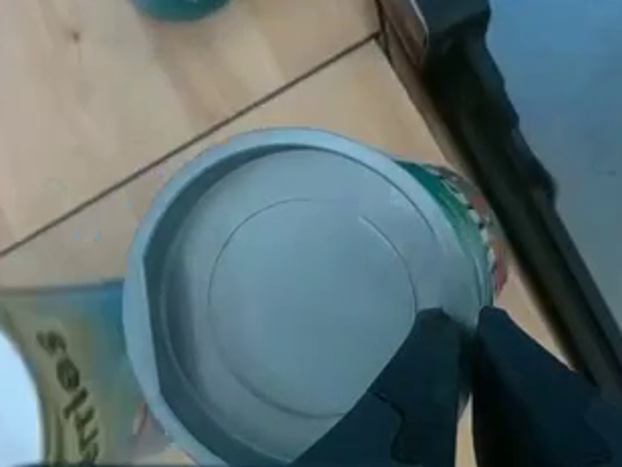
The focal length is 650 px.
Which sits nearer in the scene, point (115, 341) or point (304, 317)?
point (304, 317)

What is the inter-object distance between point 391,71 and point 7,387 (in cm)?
16.1

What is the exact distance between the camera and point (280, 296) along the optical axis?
0.124 meters

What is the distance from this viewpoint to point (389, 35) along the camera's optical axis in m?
0.284

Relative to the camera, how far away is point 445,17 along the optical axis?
228 millimetres

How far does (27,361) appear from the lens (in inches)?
6.20

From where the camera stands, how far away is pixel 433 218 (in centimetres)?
10.8

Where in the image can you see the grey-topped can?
(421, 268)

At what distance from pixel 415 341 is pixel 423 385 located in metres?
0.015

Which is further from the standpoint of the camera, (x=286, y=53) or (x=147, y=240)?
(x=286, y=53)

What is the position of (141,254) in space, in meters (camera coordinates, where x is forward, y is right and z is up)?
(0.125, -0.030, -0.004)

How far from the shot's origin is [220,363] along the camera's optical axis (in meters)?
0.128

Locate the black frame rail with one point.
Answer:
(492,117)

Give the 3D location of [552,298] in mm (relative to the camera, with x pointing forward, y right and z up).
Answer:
(263, 101, -28)

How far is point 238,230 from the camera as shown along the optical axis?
125mm

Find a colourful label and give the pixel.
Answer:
(465, 226)

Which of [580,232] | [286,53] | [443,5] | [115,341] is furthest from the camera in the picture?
[580,232]

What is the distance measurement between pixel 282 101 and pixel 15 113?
14.1 cm

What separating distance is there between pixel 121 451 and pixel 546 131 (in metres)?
1.051

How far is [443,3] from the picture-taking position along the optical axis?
228 millimetres
